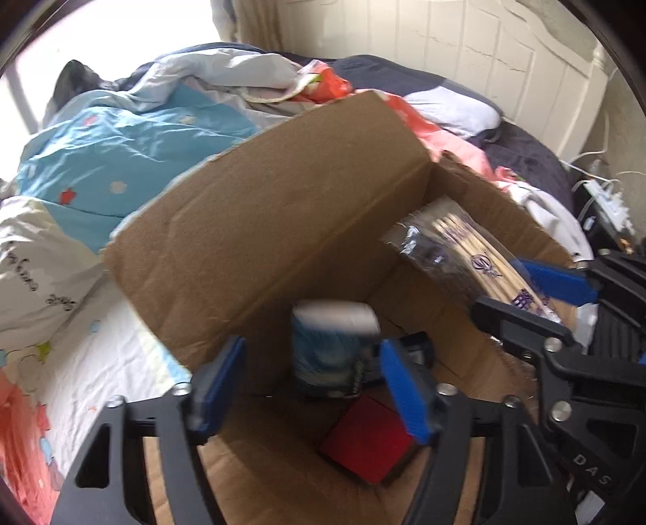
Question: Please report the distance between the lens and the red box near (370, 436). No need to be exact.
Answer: Around 179 mm.

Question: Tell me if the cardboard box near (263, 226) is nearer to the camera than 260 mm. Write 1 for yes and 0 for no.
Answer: 1

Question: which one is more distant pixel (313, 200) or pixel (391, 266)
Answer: Pixel (391, 266).

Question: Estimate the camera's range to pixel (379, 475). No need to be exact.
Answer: Around 158 mm.

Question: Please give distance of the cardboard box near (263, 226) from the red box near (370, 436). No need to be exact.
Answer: Around 188 mm.

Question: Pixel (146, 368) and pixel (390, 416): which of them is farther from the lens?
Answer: Pixel (146, 368).

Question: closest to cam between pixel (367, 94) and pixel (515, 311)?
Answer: Pixel (515, 311).

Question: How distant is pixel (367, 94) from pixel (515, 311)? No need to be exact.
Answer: Around 189 mm.

